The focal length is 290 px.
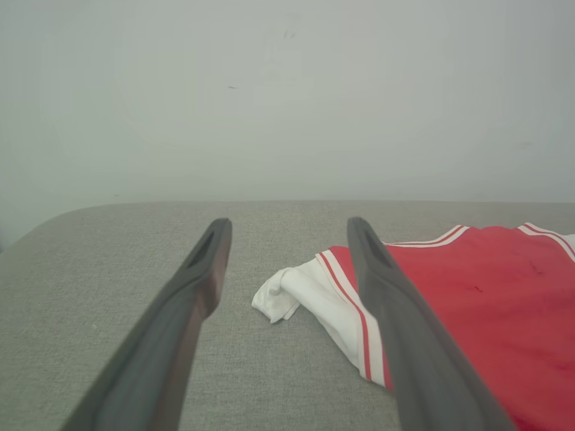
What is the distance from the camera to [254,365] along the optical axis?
0.754ft

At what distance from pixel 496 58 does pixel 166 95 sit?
64.0 centimetres

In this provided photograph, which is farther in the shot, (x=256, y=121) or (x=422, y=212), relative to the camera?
(x=256, y=121)

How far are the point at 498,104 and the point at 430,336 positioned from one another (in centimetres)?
70.7

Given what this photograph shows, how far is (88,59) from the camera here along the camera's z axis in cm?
51.8

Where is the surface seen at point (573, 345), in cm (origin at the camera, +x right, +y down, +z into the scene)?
(24.8, 11.3, 23.5)

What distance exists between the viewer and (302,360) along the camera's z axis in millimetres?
234

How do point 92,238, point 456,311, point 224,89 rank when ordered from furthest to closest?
1. point 224,89
2. point 92,238
3. point 456,311

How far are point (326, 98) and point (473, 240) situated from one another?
368 millimetres

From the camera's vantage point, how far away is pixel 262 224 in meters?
0.413

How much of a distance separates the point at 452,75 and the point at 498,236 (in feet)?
1.183

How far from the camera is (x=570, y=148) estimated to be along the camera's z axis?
2.054 ft

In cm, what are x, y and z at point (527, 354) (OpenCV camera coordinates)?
(19.8, 11.6, 22.9)

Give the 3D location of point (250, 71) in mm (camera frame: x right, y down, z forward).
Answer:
(-68, -267, 536)

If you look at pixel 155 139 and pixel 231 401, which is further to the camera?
pixel 155 139

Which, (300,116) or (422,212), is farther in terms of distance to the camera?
(300,116)

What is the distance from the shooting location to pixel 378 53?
0.525m

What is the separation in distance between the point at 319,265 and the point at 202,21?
1.519 ft

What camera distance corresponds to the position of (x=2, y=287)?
0.312m

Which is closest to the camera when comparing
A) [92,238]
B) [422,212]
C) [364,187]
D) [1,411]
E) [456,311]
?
[1,411]

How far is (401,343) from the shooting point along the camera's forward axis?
0.209 ft

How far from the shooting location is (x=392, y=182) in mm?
655

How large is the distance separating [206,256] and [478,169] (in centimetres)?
73.7
